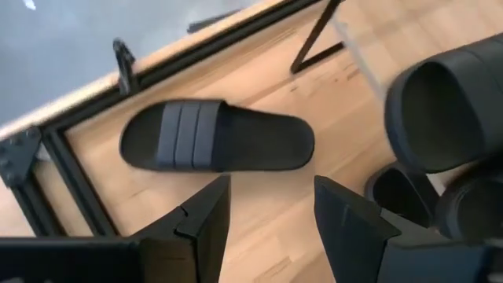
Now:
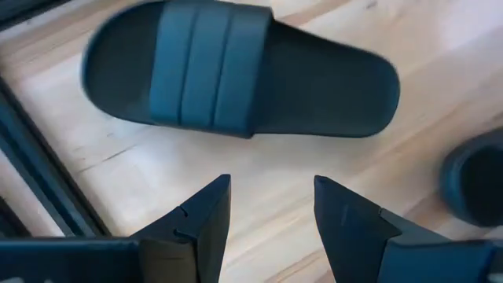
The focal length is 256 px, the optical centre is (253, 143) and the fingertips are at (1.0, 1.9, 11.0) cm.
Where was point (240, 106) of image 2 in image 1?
[207, 152]
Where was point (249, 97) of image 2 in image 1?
[211, 146]
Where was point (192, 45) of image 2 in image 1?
[180, 123]
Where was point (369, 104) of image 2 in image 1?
[294, 147]
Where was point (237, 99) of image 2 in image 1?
[205, 148]
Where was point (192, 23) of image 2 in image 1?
[180, 112]
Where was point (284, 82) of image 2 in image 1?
[237, 138]
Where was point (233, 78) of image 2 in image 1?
[202, 137]
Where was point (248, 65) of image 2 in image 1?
[209, 130]
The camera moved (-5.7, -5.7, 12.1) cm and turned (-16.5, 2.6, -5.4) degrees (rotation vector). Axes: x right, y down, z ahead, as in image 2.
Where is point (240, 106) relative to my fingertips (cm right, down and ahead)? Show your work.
Match in image 1: (207, 152)
Lens distortion: small
Corrected for the turn = (207, 152) rotated by (16.5, -2.6, 5.4) degrees = (196, 71)
Shift in x = 196 - 240 = -44 px
Pixels from centre = 196 - 253 = -57 px
Depth = (focal length × move right - pixels from centre × move ahead) / shift = (256 × (-5.7) - (-57) × 12.1) / (-44) = (-1459.2 - (-689.7)) / (-44) = -769.5 / (-44) = 17.5 cm
Right of the camera = (x - centre x) × depth / focal length = (240 - 253) × 17.5 / 256 = -0.9 cm
Down from the camera = (y - centre y) × depth / focal length = (106 - 143) × 17.5 / 256 = -2.5 cm
Offset = (right, down, depth) - fingertips = (-0.9, -2.5, 17.5) - (1.0, 1.9, 11.0) = (-1.9, -4.4, 6.5) cm
Between the fingers? no
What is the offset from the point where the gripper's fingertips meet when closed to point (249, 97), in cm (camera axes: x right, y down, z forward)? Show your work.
Match in image 1: (211, 146)
Lens distortion: small
Corrected for the turn = (211, 146) rotated by (16.5, -2.6, 5.4) degrees = (200, 65)
Shift in x = 200 - 249 = -49 px
Pixels from centre = 200 - 253 = -53 px
Depth = (focal length × move right - pixels from centre × move ahead) / shift = (256 × (-5.7) - (-53) × 12.1) / (-49) = (-1459.2 - (-641.3)) / (-49) = -817.9 / (-49) = 16.7 cm
Right of the camera = (x - centre x) × depth / focal length = (249 - 253) × 16.7 / 256 = -0.3 cm
Down from the camera = (y - centre y) × depth / focal length = (97 - 143) × 16.7 / 256 = -3.0 cm
Offset = (right, down, depth) - fingertips = (-0.3, -3.0, 16.7) - (1.0, 1.9, 11.0) = (-1.3, -4.9, 5.7) cm
Between the fingers? no
